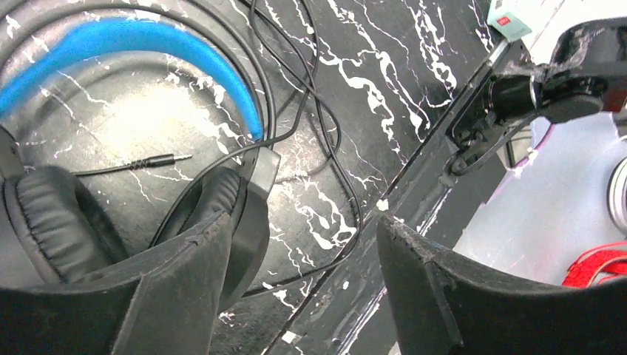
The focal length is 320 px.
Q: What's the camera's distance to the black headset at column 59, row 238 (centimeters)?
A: About 14.1 cm.
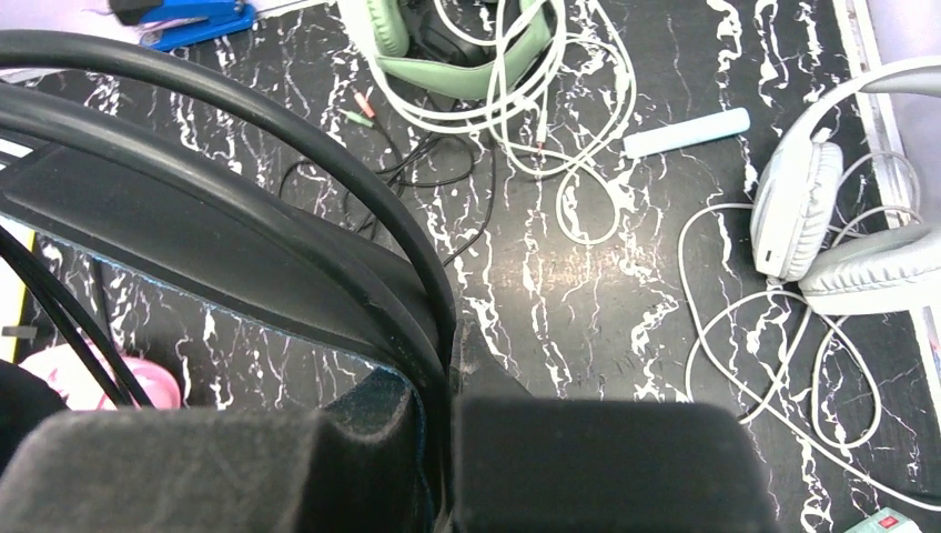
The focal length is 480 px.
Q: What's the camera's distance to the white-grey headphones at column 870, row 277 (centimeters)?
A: About 37.5 cm.
